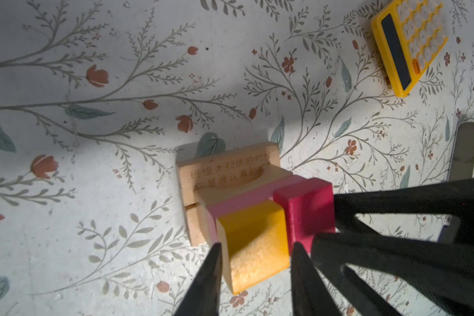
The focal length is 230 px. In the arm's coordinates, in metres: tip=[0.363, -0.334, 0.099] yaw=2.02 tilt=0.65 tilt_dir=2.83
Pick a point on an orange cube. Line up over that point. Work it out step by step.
Orange cube: pixel (250, 229)
Going straight down, the gripper lands at: (244, 247)
Gap right in the image: about 0.003 m
Gap up in the image: about 0.006 m
Image right, in the arm's axes = (cos(yaw), sin(yaw)) = (cos(2.02), sin(2.02)) = (-0.434, 0.901)
Image up, in the arm's axes = (-sin(yaw), cos(yaw)) = (-0.901, -0.434)
Move = gap right * image right + gap up * image up = 0.003 * (-0.434, 0.901) + 0.006 * (-0.901, -0.434) = (-0.007, 0.000) m
New position = tip + move = (0.363, -0.334) + (-0.007, 0.000) = (0.356, -0.334) m
Distance to move = sqrt((-0.007)^2 + 0.000^2) = 0.007 m
Lined up before moving (within 0.02 m)? 0.007 < 0.02, so yes
